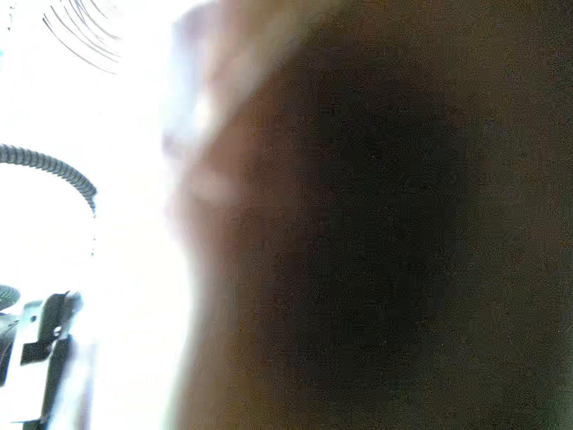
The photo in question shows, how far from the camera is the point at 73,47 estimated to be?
54.7 cm

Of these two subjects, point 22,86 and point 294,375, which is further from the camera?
point 22,86

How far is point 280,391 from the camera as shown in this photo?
0.234ft

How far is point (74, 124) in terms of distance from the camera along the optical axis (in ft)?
1.843

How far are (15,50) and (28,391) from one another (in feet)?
2.058

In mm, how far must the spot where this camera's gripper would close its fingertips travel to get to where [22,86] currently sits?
724

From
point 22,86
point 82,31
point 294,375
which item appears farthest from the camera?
point 82,31

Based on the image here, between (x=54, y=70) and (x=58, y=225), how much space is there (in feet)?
1.020

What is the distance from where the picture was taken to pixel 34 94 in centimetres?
52.9

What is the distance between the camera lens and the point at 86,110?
1.866 ft

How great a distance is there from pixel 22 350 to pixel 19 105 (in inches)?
24.92

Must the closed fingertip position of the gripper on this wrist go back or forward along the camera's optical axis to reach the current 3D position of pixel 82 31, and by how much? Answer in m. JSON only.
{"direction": "forward", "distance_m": 0.455}

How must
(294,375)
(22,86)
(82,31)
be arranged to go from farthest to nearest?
1. (82,31)
2. (22,86)
3. (294,375)

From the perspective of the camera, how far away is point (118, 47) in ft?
1.901

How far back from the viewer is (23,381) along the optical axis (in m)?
0.104

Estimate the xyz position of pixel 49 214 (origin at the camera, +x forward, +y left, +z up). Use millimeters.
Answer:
(554, 513, 0)

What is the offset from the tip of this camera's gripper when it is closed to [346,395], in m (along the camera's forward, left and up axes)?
(-0.046, -0.006, 0.015)

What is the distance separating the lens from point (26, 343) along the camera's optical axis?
106 millimetres

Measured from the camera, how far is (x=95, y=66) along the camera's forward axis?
1.859 ft

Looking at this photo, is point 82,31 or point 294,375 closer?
point 294,375

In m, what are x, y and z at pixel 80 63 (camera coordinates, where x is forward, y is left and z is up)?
(0.555, 0.451, 0.311)

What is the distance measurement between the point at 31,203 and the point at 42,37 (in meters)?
0.321

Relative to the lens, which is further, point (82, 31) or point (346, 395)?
point (82, 31)

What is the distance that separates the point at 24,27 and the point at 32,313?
61.9 cm

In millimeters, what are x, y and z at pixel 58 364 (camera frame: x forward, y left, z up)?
(111, 99, -61)

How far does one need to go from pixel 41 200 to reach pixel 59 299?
1.973 feet
